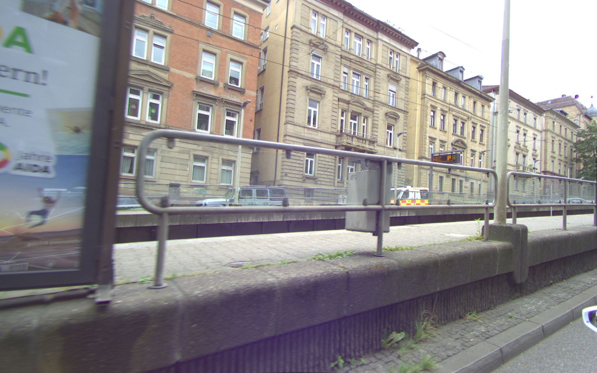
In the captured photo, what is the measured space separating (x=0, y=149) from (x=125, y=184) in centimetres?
52

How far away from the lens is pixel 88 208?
1.58m

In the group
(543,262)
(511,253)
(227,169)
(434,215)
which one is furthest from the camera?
(227,169)

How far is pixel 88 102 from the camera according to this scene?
155cm

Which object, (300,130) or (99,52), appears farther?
(300,130)

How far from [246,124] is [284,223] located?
39.5ft

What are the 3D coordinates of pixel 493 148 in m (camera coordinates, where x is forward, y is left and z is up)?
(4.28, -2.70, 0.54)

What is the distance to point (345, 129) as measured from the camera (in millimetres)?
27511

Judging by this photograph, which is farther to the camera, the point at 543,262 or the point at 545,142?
the point at 545,142

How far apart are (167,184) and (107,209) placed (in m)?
9.89

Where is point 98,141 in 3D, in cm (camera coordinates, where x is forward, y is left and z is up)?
(156, 103, 23)

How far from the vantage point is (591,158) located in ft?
182

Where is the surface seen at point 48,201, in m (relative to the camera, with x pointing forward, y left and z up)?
(1.50, 1.23, -0.06)

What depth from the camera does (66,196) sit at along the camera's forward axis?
1.53 metres

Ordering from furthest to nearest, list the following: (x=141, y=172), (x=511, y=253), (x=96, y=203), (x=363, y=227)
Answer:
(x=511, y=253) → (x=363, y=227) → (x=141, y=172) → (x=96, y=203)

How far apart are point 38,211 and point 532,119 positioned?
63951 mm

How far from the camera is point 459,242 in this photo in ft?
11.8

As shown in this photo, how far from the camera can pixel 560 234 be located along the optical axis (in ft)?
15.9

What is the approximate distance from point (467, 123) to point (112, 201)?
44059 mm

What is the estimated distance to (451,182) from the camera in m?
37.2

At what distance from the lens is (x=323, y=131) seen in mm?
26073

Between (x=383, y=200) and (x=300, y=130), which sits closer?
(x=383, y=200)

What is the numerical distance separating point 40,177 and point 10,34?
2.21ft
